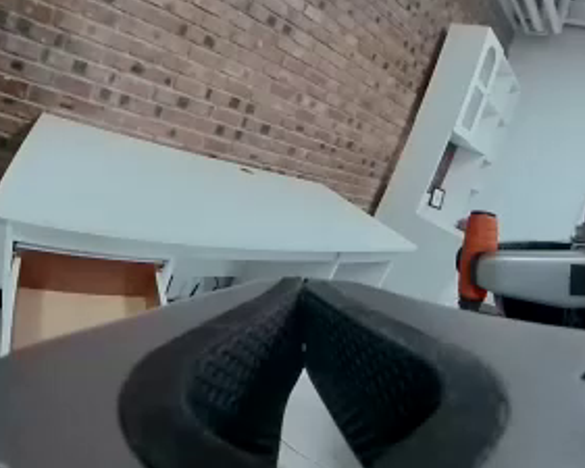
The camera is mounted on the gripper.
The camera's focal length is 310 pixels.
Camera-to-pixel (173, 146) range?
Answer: ~1.10 meters.
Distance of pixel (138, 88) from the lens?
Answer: ~0.91 meters.
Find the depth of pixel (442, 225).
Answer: ~1.72 meters.
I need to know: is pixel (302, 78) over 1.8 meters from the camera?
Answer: Nope.
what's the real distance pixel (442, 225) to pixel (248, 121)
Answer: ~1.22 meters.
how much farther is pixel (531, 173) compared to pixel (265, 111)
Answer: ~0.93 meters.
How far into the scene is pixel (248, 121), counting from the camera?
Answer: ~1.22 meters.
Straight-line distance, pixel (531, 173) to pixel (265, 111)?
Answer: ~2.25 meters.
